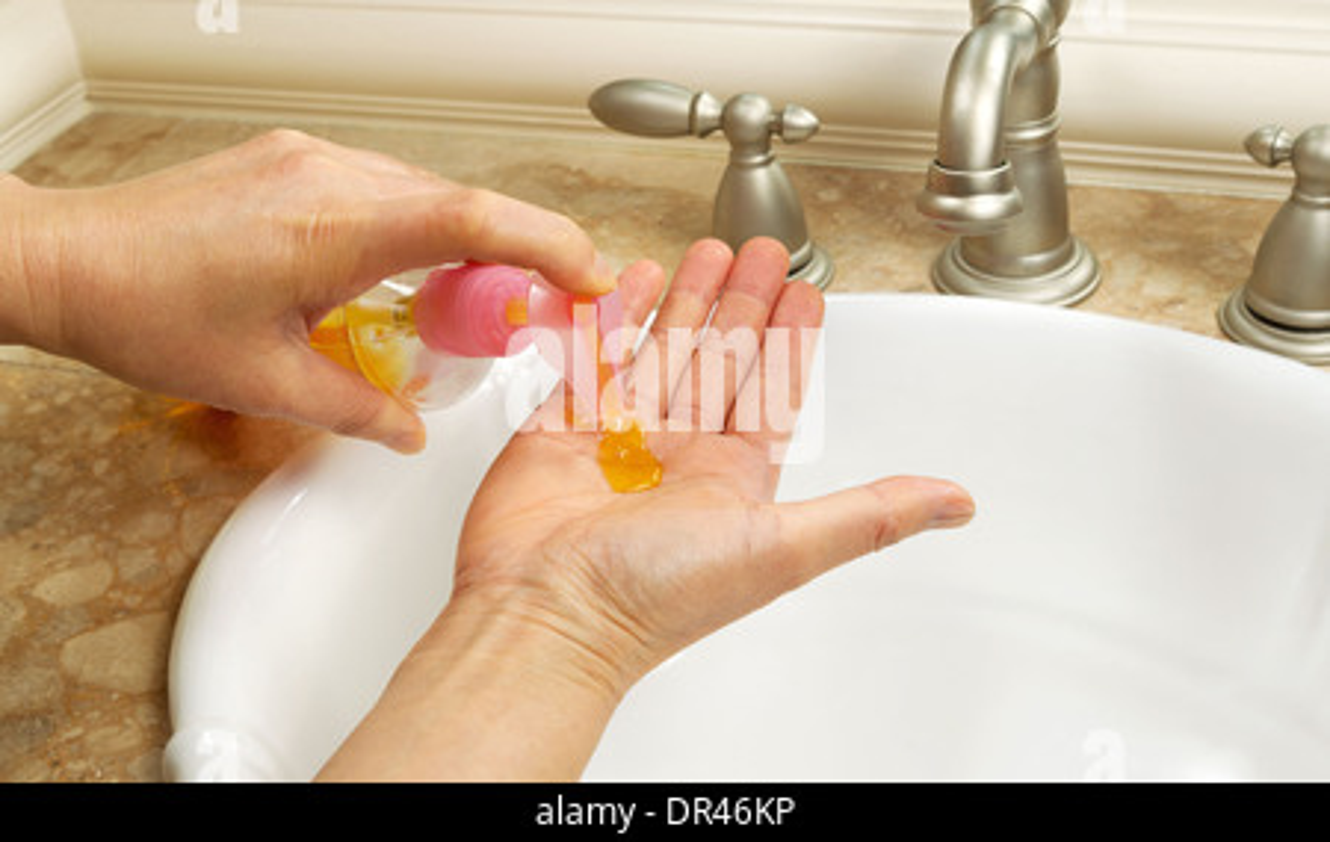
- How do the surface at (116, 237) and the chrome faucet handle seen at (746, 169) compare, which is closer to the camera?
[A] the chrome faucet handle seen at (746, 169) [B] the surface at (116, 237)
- [B]
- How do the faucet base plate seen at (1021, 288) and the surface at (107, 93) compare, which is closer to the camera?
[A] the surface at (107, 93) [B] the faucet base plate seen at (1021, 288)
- [B]
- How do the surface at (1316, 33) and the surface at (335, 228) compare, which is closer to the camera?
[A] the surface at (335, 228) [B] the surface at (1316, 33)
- [A]
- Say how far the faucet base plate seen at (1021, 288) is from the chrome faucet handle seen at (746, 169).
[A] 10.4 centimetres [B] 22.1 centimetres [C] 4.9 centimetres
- [A]
